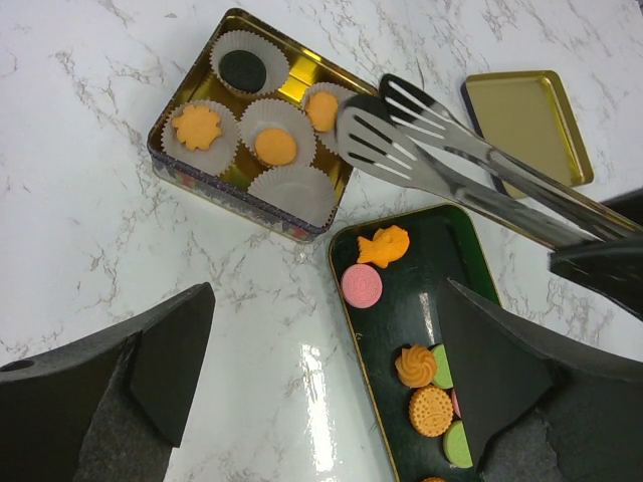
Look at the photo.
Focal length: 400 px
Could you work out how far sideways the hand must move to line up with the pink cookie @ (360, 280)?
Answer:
3.5 centimetres to the right
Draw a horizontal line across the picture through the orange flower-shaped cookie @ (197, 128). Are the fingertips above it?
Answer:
no
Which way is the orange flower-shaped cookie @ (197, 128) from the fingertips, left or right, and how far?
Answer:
11.7 centimetres to the left
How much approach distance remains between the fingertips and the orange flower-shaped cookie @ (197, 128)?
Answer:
22.9 centimetres
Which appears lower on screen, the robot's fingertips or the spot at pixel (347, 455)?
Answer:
the spot at pixel (347, 455)
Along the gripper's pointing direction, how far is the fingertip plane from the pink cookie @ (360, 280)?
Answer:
14.3 centimetres
